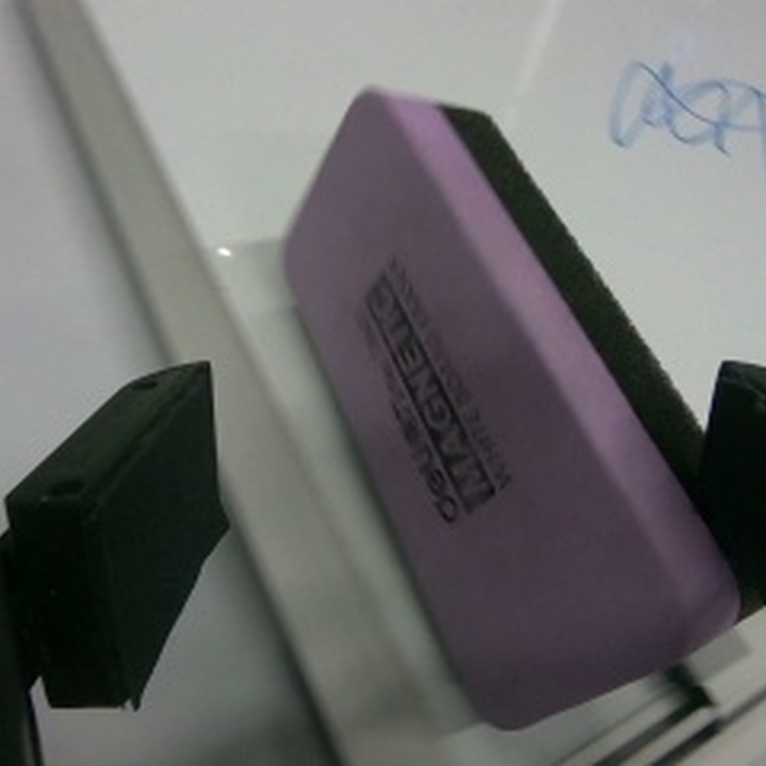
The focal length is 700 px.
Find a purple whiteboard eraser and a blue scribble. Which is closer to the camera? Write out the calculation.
Purple whiteboard eraser: pixel (576, 585), depth ~ 10.9 cm
Blue scribble: pixel (706, 113), depth ~ 26.7 cm
Depths: 10.9 < 26.7
Closer to the camera: purple whiteboard eraser
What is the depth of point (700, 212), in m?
0.23
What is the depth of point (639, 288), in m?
0.20
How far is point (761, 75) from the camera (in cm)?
29.5
